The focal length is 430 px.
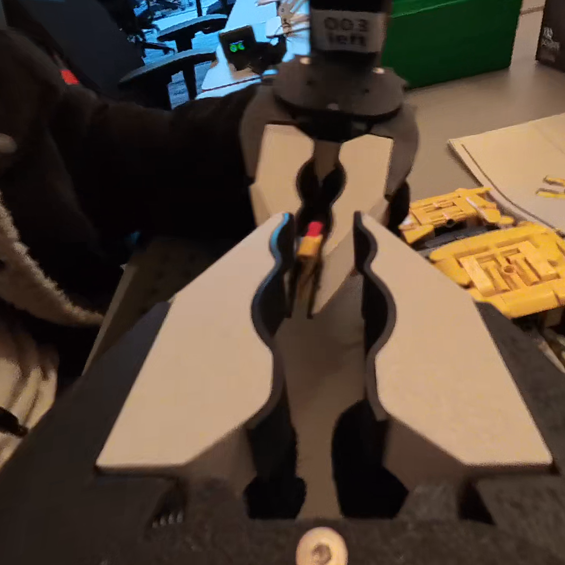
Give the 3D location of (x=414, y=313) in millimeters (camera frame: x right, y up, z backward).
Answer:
(29, -6, -89)

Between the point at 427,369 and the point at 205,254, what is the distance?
1.026 feet

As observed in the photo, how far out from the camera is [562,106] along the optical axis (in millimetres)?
446

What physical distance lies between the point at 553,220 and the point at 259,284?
0.923ft

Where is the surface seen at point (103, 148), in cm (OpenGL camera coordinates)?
(-15.2, 11.8, -38.7)

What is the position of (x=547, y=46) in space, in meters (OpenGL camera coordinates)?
(0.355, 0.315, -0.518)

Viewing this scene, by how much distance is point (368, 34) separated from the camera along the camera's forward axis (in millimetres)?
221

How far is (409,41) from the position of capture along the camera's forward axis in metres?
0.539

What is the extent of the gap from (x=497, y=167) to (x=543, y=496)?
1.306 feet

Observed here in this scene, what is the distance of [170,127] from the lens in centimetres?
37.1

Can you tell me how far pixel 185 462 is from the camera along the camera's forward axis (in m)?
0.067

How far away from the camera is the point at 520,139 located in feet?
1.347

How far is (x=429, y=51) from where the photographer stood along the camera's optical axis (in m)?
0.547

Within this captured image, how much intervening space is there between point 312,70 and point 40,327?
0.313m

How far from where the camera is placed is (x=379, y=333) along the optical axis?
0.338 ft

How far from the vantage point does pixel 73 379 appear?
393 mm
